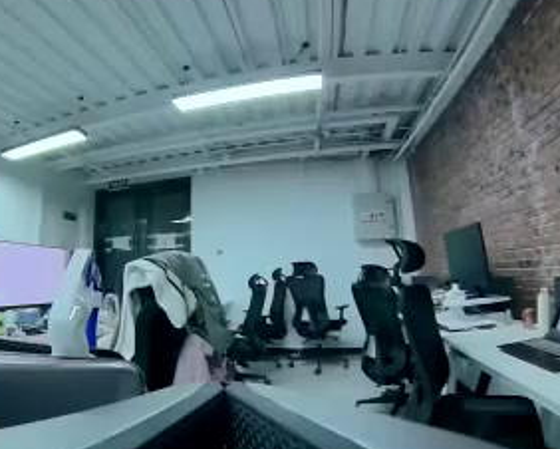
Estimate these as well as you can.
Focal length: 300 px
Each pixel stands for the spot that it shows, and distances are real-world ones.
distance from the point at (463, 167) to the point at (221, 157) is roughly 2.44 m
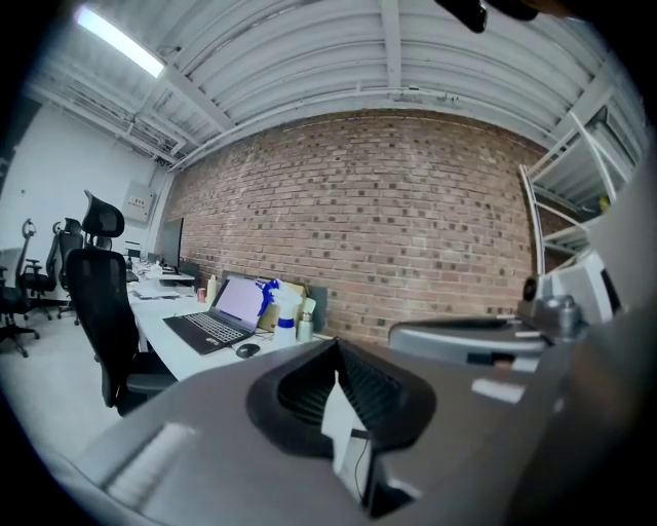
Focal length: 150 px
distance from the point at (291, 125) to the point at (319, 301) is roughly 1.52 m
